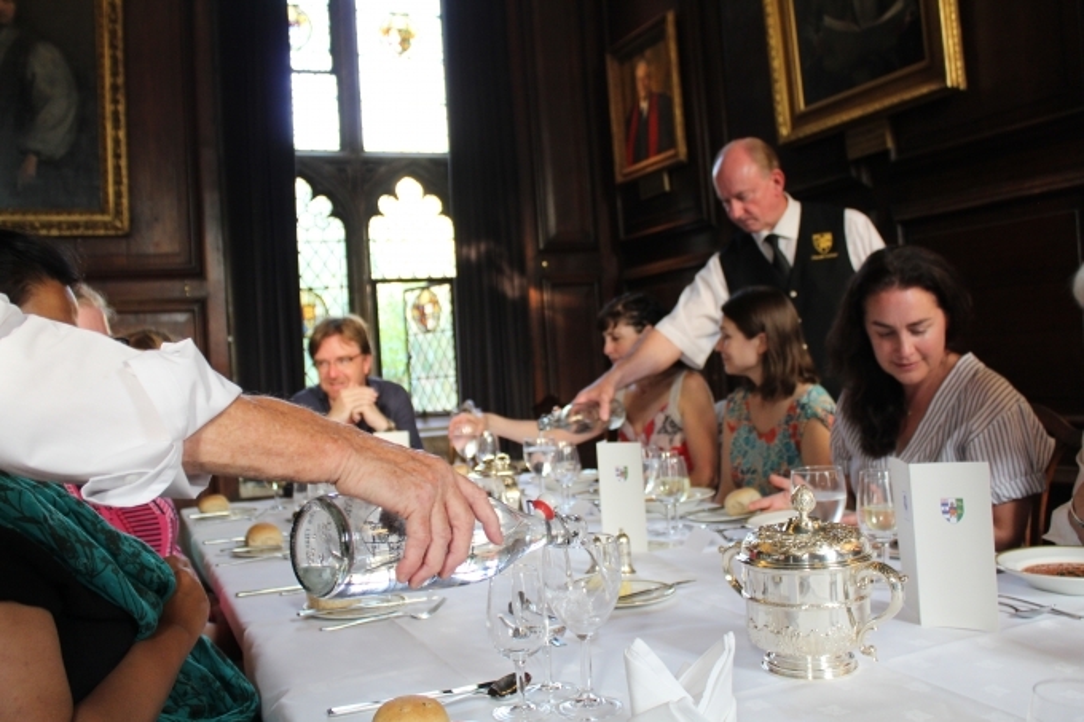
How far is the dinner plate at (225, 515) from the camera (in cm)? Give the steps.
Edge pixels: (184, 513), (256, 512)
True size ≈ 23.6 cm
Apparent size = √((256 − 184)² + (513 − 512)²) = 72 px
Focal length ≈ 1020 px
Depth = focal length × true size / apparent size = 1020 × 23.6 / 72 = 334.3 cm
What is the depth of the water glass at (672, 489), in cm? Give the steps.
Edge pixels: (679, 455), (669, 536)
True size ≈ 18.3 cm
Apparent size = √((679 − 669)² + (536 − 455)²) = 82 px
Depth = focal length × true size / apparent size = 1020 × 18.3 / 82 = 227.6 cm
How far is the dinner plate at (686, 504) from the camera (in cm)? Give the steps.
Edge pixels: (646, 511), (714, 494)
True size ≈ 18.9 cm
Apparent size = √((714 − 646)² + (511 − 494)²) = 70 px
Depth = focal length × true size / apparent size = 1020 × 18.9 / 70 = 275.4 cm
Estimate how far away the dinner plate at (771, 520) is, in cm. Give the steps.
Edge pixels: (746, 523), (796, 512)
True size ≈ 11.2 cm
Apparent size = √((796 − 746)² + (523 − 512)²) = 51 px
Depth = focal length × true size / apparent size = 1020 × 11.2 / 51 = 224.0 cm
